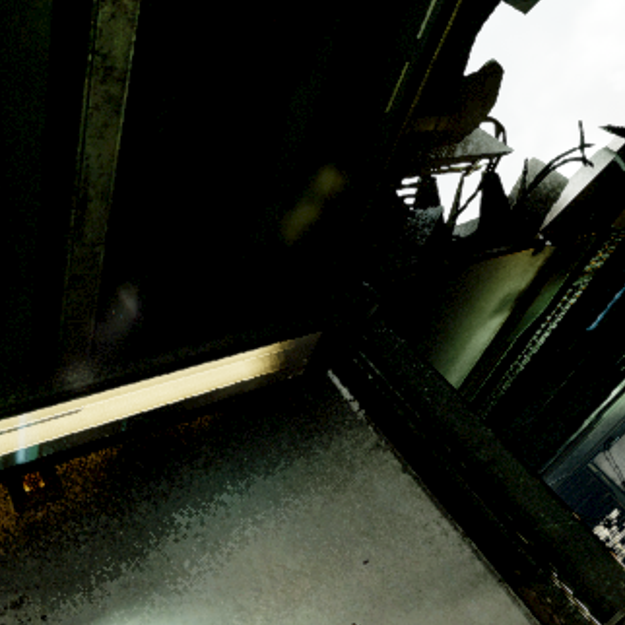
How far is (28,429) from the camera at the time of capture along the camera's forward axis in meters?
1.75

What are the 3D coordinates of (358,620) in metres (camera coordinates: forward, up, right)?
(1.89, -0.87, 0.11)

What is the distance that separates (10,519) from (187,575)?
0.53 m

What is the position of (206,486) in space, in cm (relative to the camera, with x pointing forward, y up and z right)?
(202, -55, -36)

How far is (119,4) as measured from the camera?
1.08m

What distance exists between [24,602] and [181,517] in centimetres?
49

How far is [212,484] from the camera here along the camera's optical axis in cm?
203

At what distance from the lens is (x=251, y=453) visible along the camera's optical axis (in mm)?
2170

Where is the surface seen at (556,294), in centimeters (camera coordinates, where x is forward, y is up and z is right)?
(526, 17, 186)

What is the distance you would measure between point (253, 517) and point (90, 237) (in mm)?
1058

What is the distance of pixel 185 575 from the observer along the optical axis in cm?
179

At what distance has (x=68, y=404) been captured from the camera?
1747mm

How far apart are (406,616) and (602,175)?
11.9 feet

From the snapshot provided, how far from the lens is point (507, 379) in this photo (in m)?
6.26

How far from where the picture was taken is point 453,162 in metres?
3.03

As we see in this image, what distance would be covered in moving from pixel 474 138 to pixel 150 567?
2.52 meters

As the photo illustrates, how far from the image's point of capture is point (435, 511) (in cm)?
227

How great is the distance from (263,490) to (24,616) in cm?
80
